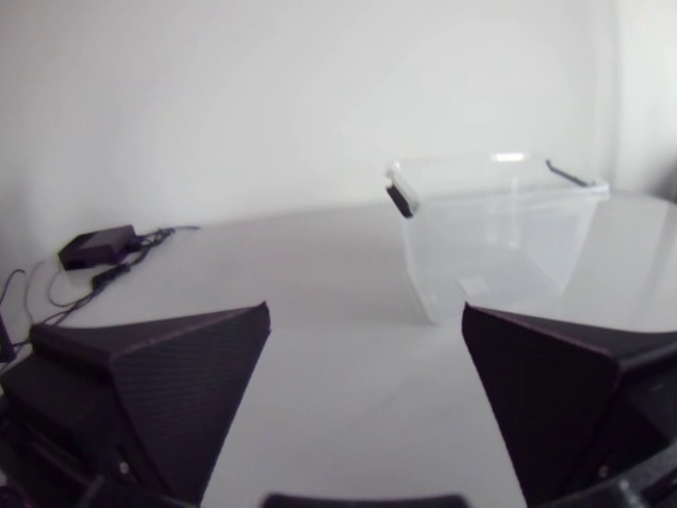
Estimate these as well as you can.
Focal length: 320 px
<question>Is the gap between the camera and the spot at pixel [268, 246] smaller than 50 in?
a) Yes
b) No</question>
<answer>a) Yes</answer>
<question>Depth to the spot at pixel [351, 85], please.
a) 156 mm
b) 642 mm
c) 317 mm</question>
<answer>b) 642 mm</answer>
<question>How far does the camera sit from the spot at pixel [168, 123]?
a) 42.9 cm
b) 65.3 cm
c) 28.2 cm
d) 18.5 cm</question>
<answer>b) 65.3 cm</answer>
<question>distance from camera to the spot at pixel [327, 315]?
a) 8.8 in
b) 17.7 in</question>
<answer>b) 17.7 in</answer>
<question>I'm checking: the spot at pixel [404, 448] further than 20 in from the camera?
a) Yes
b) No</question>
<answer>b) No</answer>
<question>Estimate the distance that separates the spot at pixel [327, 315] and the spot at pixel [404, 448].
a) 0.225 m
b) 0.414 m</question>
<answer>a) 0.225 m</answer>
